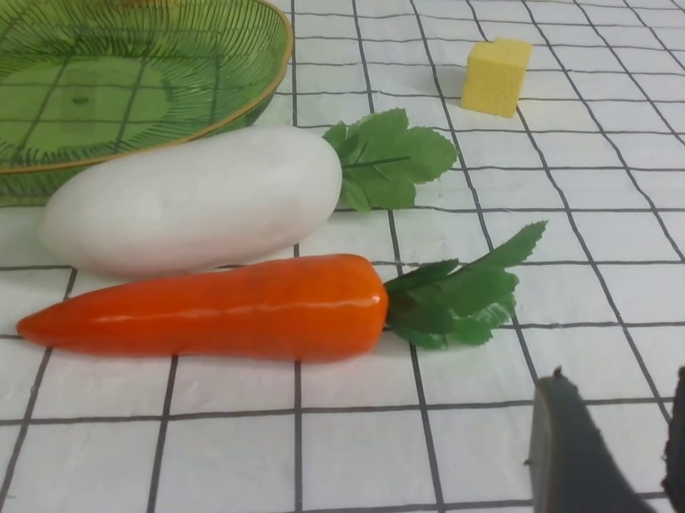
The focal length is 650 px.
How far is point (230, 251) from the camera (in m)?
0.287
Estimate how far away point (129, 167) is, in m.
0.270
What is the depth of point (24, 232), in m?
0.316
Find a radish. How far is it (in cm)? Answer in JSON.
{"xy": [195, 199], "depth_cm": 26.9}
